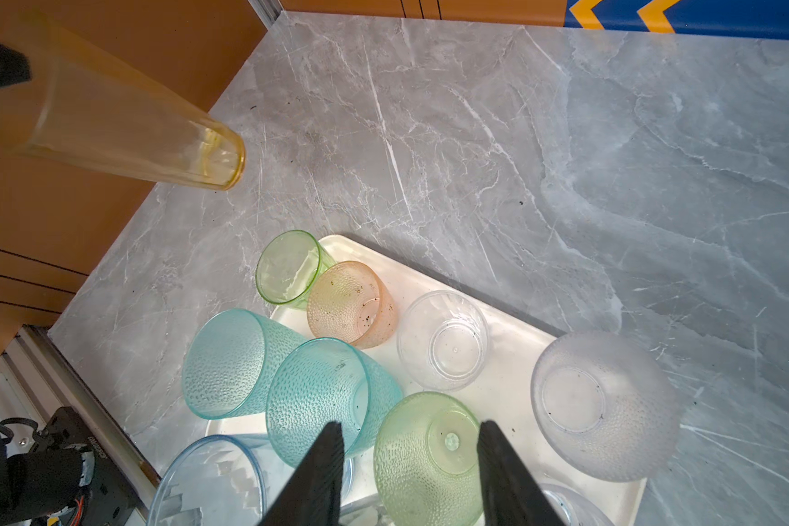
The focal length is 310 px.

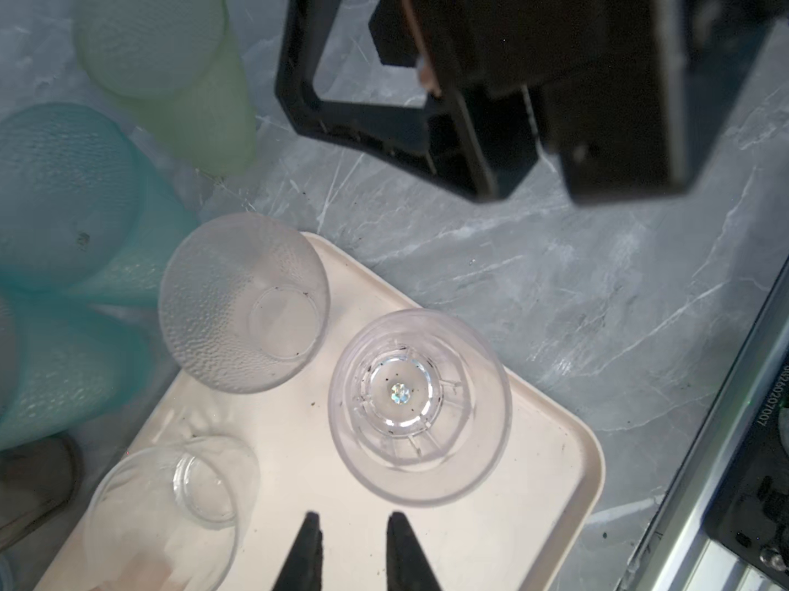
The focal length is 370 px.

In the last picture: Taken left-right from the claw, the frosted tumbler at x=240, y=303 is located 0.049 m to the left.
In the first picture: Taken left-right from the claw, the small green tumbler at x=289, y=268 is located 0.123 m to the left.
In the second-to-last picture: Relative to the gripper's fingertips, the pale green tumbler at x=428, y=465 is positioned 0.010 m to the right, 0.107 m down and 0.057 m forward.
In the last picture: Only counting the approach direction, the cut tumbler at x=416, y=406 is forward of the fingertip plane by 0.142 m.
